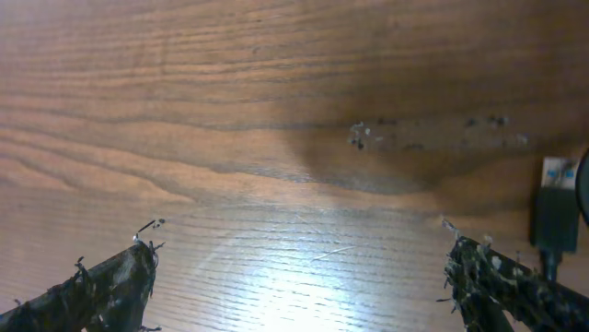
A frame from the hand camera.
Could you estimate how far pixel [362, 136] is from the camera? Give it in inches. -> Maybe 6.3 inches.
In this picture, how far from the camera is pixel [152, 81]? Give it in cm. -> Estimated at 20.2 centimetres.
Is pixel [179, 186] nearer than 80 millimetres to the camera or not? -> Nope.
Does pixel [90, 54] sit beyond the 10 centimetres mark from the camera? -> Yep.
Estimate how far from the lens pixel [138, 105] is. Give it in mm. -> 205 millimetres or so.
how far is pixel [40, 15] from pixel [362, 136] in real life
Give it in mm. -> My estimate is 273 millimetres.
